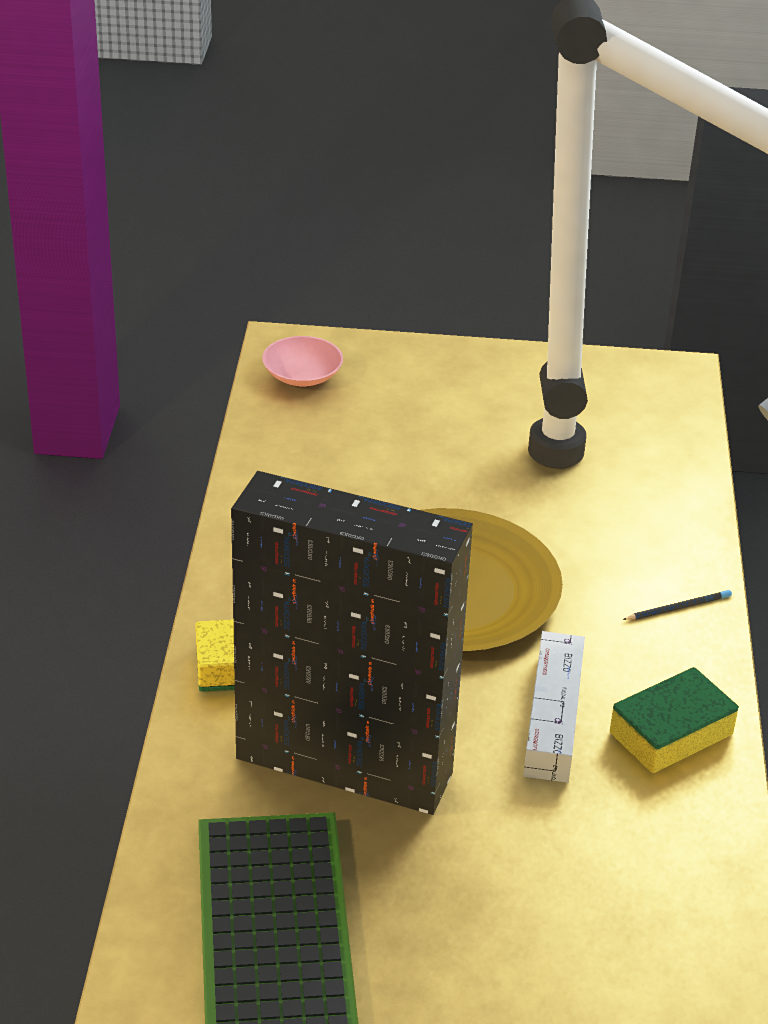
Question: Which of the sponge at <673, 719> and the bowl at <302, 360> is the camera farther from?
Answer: the bowl

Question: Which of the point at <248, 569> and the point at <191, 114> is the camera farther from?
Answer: the point at <191, 114>

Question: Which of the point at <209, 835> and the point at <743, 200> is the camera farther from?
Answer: the point at <743, 200>

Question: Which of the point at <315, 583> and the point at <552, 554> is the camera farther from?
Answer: the point at <552, 554>

